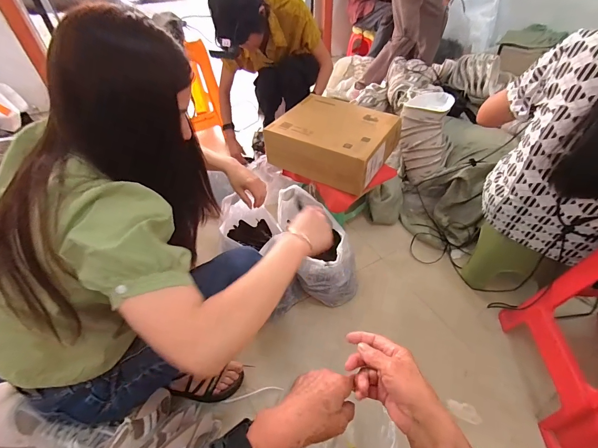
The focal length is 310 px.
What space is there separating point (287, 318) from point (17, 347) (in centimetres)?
61.6

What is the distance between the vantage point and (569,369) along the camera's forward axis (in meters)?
0.64

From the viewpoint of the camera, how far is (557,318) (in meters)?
0.98

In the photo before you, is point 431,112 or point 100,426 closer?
point 100,426

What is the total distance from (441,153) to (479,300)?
0.60m

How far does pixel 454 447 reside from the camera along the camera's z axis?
292 millimetres

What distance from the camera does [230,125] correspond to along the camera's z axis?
150.3 cm

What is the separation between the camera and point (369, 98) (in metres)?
1.67

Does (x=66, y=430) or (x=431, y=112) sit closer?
(x=66, y=430)

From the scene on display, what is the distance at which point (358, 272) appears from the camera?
101.8 cm

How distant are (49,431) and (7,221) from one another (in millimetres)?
471

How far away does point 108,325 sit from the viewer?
0.52 metres

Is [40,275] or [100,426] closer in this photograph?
[40,275]

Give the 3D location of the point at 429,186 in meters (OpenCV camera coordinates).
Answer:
(0.547, -0.154, 1.251)

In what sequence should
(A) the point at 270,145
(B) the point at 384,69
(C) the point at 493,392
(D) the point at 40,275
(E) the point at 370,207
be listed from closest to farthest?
(D) the point at 40,275 < (C) the point at 493,392 < (A) the point at 270,145 < (E) the point at 370,207 < (B) the point at 384,69

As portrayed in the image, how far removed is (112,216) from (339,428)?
39.4 centimetres

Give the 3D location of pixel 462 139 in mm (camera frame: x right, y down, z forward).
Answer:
(749, -384, 1364)

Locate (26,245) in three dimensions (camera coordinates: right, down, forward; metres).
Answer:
(-0.360, 0.029, 0.430)

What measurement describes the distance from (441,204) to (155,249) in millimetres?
1094

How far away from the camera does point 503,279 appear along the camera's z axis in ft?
2.88

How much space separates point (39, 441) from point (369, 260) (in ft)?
2.98

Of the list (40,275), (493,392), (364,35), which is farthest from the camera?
(364,35)

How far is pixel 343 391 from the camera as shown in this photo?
1.171 ft
